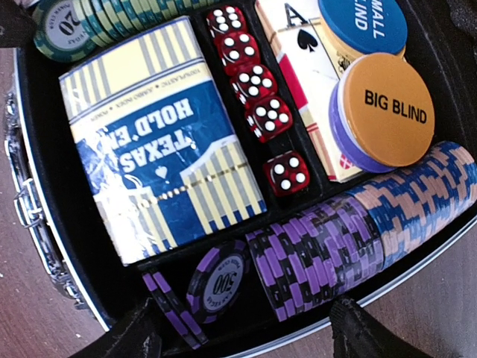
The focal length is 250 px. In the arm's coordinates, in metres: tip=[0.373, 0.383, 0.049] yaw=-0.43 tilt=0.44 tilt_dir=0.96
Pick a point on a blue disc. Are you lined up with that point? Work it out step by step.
Blue disc: pixel (370, 26)
Where the gripper would land: (244, 306)
Gap right in the picture ≈ 0.058 m
Gap up in the picture ≈ 0.121 m
Picture right, in the arm's axes = (cos(yaw), sin(yaw)) = (cos(-0.43), sin(-0.43)) = (0.909, -0.417)
Picture up, in the arm's axes = (-sin(yaw), cos(yaw)) = (0.417, 0.909)
Move = gap right × picture right + gap up × picture up = 0.058 × (0.909, -0.417) + 0.121 × (0.417, 0.909) = (0.103, 0.086) m
Goal = tip + move = (0.373, 0.383) + (0.103, 0.086) = (0.476, 0.469) m
Length of the move = √(0.103² + 0.086²) = 0.134 m
Lined up (within 0.02 m)? 0.134 ≥ 0.02, so no
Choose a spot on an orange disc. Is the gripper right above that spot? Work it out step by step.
Orange disc: pixel (386, 102)
Where the gripper would land: (244, 306)
Gap right in the picture ≈ 0.056 m
Gap up in the picture ≈ 0.083 m
Picture right, in the arm's axes = (cos(yaw), sin(yaw)) = (cos(-0.43), sin(-0.43)) = (0.909, -0.417)
Picture up, in the arm's axes = (-sin(yaw), cos(yaw)) = (0.417, 0.909)
Move = gap right × picture right + gap up × picture up = 0.056 × (0.909, -0.417) + 0.083 × (0.417, 0.909) = (0.086, 0.052) m
Goal = tip + move = (0.373, 0.383) + (0.086, 0.052) = (0.459, 0.435) m
Length of the move = √(0.086² + 0.052²) = 0.100 m
Lined up (within 0.02 m)? 0.100 ≥ 0.02, so no
